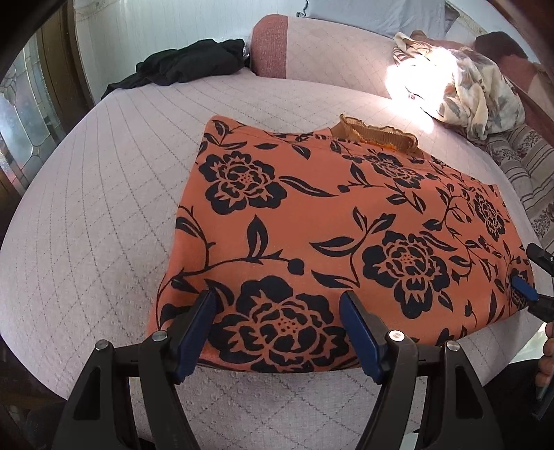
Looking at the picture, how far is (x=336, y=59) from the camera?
0.43 meters

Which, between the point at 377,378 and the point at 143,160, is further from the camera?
the point at 143,160

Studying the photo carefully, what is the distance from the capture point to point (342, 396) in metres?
0.11

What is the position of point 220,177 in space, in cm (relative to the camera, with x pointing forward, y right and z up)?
(17.5, -4.8, 5.2)

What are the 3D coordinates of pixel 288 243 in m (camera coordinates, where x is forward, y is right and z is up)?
(0.147, 0.009, -0.004)

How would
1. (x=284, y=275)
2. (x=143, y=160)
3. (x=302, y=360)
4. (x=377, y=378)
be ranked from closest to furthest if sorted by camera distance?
(x=377, y=378) < (x=302, y=360) < (x=284, y=275) < (x=143, y=160)

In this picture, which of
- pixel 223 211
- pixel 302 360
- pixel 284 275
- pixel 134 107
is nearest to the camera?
pixel 302 360

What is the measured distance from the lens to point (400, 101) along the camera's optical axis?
47.7cm

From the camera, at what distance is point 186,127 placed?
27.2 centimetres

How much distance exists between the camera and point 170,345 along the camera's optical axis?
68mm

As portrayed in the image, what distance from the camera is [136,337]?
0.12m

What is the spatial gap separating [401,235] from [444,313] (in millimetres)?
74

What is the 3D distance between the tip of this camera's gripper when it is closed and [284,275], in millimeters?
12

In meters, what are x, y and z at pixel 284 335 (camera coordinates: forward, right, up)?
(0.112, 0.005, -0.056)

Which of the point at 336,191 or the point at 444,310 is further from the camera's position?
the point at 336,191

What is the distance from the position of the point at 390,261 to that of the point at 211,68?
0.56m

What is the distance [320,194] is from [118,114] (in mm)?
499

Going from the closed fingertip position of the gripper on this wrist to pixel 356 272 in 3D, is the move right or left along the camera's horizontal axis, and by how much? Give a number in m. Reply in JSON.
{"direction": "right", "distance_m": 0.054}

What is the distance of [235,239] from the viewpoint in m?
0.15

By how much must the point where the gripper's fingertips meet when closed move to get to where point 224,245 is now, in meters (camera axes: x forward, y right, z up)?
(0.012, -0.036, 0.029)

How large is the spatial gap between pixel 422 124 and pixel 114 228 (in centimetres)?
63.1

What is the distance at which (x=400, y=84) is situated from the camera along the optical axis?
0.44 metres

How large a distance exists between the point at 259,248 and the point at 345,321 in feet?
0.24

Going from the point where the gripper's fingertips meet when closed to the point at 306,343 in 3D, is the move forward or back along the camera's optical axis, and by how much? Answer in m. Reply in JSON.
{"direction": "back", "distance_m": 0.021}

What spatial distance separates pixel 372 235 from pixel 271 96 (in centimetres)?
36.1

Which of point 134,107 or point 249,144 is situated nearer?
point 249,144

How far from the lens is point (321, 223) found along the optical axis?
0.16 meters
